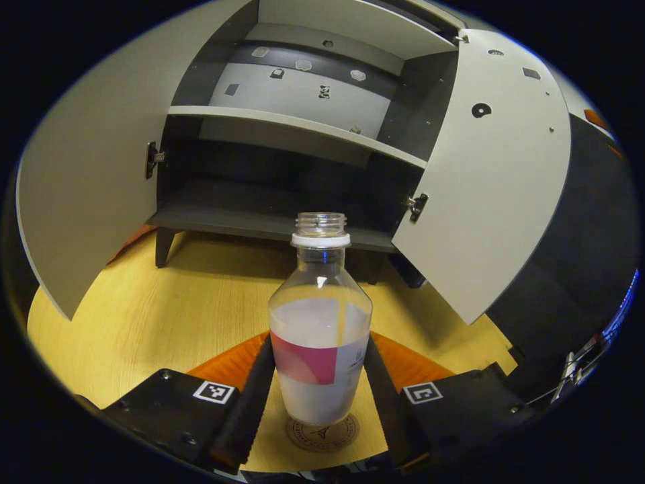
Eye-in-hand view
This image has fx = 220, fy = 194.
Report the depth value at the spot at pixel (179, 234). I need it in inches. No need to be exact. 15 inches
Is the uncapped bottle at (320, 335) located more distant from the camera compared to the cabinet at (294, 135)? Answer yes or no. no
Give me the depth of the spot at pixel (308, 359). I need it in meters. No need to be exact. 0.09 meters
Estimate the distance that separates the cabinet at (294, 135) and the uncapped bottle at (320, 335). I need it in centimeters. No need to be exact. 49 centimeters
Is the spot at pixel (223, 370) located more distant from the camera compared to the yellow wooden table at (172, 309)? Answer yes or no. no
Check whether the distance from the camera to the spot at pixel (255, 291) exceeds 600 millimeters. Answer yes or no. no
